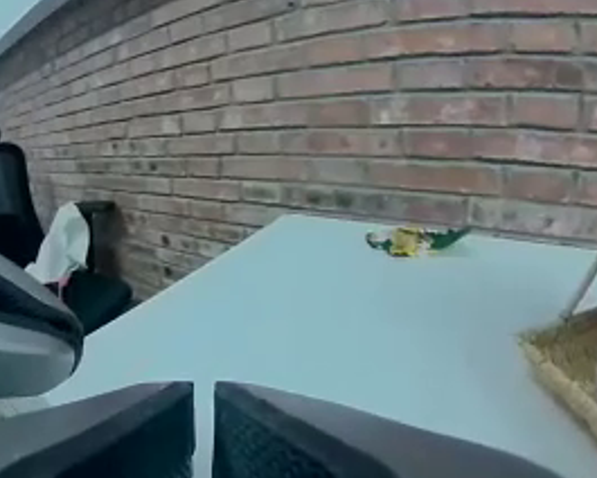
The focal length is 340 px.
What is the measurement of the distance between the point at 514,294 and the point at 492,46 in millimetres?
369

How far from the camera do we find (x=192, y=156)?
2.700 feet

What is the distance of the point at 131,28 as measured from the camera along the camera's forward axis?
0.757 m

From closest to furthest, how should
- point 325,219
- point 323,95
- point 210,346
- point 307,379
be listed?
point 307,379
point 210,346
point 323,95
point 325,219

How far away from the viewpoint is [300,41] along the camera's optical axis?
2.009 feet

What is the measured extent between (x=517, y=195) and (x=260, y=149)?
1.629 ft

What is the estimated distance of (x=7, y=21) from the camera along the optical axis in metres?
0.813

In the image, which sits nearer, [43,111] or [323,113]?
[323,113]

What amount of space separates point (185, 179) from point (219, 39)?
36.5 centimetres

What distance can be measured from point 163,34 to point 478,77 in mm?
700

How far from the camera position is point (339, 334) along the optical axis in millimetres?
375

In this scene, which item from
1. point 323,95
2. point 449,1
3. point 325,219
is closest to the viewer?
point 449,1

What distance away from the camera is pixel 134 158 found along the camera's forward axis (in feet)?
3.030

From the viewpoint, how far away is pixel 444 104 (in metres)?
0.559

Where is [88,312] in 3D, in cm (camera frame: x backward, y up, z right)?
(-88.6, -23.2, -61.3)

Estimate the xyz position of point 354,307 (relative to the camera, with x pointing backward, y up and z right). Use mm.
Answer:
(-421, -82, 69)

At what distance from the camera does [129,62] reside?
80.1 cm

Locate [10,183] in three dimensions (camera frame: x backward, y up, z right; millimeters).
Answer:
(-950, 200, -1036)

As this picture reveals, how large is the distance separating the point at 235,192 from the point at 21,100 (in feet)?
4.098

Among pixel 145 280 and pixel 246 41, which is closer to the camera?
pixel 246 41

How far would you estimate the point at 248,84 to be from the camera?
2.264ft

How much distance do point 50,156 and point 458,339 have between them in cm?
150.0

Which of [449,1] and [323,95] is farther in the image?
[323,95]
